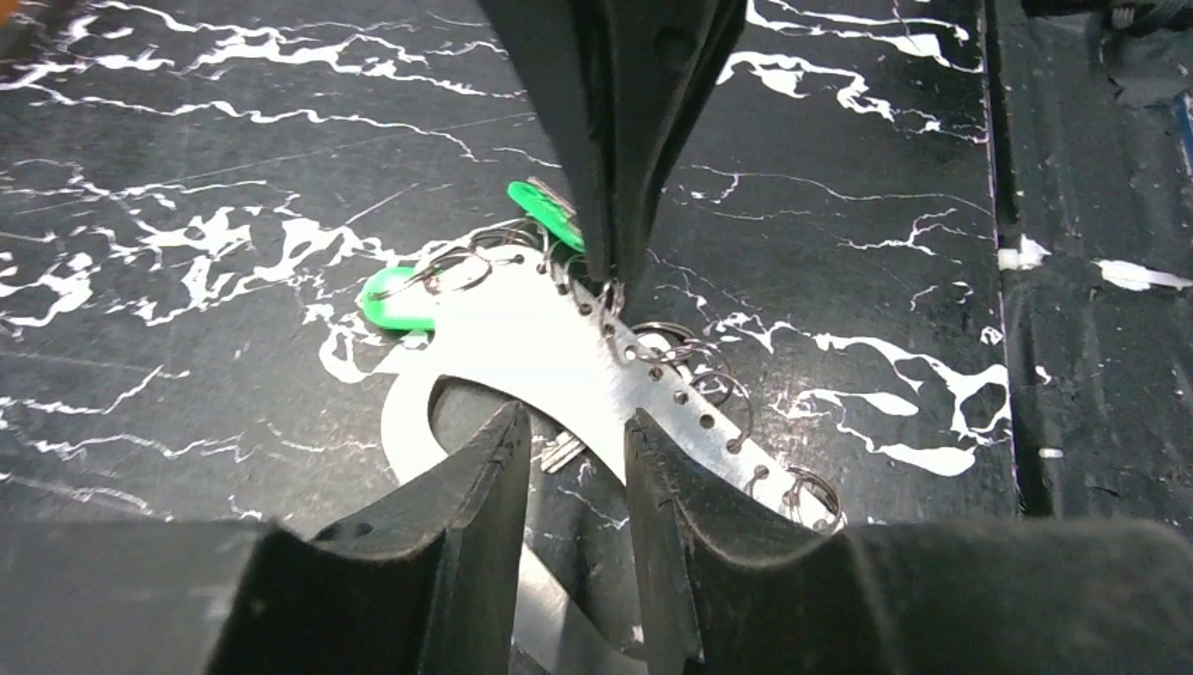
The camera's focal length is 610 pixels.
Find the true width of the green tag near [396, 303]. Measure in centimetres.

2.3 cm

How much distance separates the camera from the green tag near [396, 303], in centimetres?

20.0 cm

